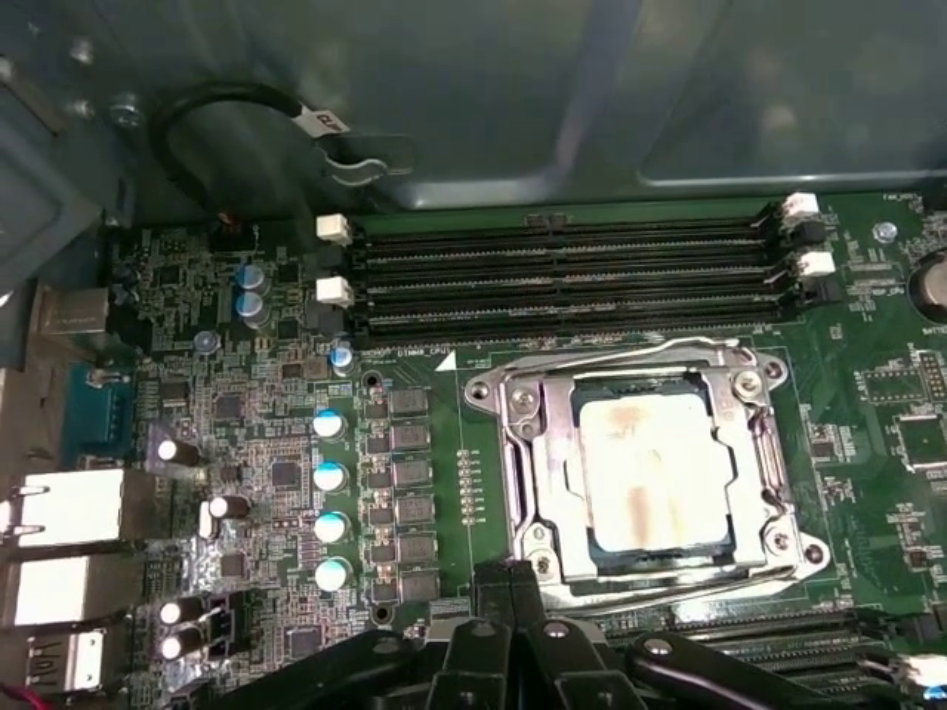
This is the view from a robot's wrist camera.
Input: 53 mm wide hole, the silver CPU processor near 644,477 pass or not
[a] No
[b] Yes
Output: a
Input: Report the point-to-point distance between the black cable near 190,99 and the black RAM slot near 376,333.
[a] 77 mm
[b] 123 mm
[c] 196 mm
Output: a
